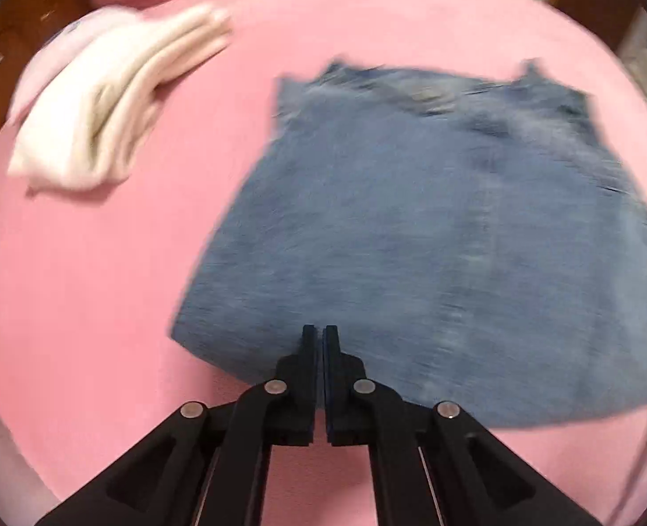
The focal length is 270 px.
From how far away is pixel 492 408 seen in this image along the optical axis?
11.8 centimetres

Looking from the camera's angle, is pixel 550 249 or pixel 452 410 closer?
pixel 452 410

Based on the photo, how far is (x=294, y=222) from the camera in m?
0.165

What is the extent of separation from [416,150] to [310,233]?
96mm

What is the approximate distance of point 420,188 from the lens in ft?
0.533

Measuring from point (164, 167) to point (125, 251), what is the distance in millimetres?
88

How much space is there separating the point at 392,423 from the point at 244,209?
0.512 feet

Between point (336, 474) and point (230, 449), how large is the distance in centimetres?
11.1

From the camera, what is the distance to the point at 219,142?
21.6 cm

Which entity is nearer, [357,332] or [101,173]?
[357,332]

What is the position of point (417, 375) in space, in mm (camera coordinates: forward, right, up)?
(129, 49, -59)

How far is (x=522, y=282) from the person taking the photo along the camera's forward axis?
0.137m

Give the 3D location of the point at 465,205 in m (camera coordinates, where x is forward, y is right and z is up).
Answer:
(0.156, 0.091, 0.037)

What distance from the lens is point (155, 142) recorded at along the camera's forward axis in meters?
0.232

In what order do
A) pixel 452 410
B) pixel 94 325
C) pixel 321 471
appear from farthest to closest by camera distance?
pixel 94 325 > pixel 321 471 > pixel 452 410

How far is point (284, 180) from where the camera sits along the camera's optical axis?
7.02 inches

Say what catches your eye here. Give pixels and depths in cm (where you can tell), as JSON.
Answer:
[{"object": "folded blue denim garment", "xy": [438, 245], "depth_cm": 15.0}, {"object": "pink bedcover", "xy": [83, 289]}, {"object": "folded cream cloth", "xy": [119, 107]}]

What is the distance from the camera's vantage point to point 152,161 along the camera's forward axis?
0.222 meters
